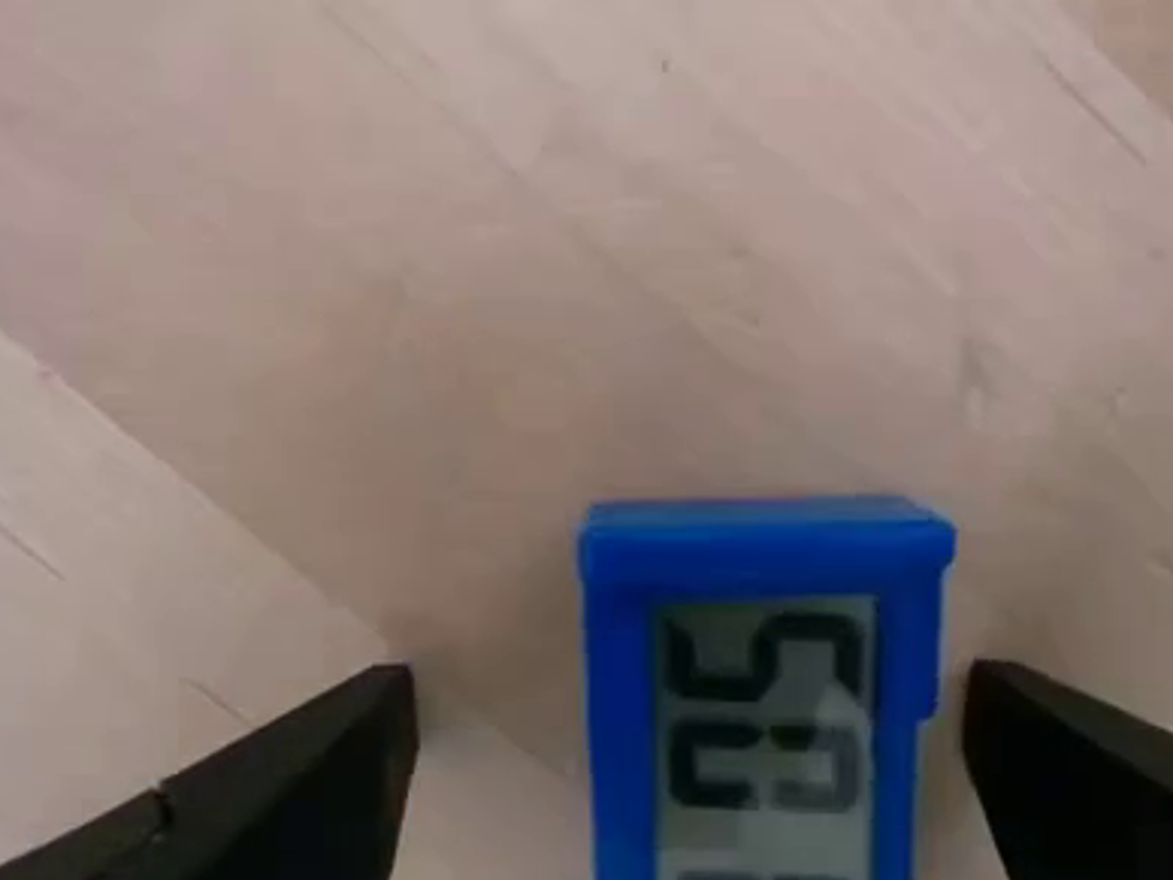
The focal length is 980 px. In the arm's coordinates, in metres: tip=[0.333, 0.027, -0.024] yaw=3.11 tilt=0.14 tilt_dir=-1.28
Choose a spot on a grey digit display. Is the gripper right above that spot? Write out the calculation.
Grey digit display: pixel (766, 769)
Where the gripper would land: (704, 702)
Offset right in the picture ≈ 0.005 m
Offset up in the picture ≈ 0.003 m
Picture right, in the arm's axes = (cos(yaw), sin(yaw)) = (cos(3.11), sin(3.11)) = (-1.000, 0.032)
Picture up, in the arm's axes = (-sin(yaw), cos(yaw)) = (-0.032, -1.000)
Move = offset right × picture right + offset up × picture up = 0.005 × (-1.000, 0.032) + 0.003 × (-0.032, -1.000) = (-0.005, -0.003) m
New position = tip + move = (0.333, 0.027) + (-0.005, -0.003) = (0.328, 0.024) m
Distance to move = √((-0.005)² + (-0.003)²) = 0.006 m
Lined up (within 0.02 m)? 0.006 < 0.02, so yes
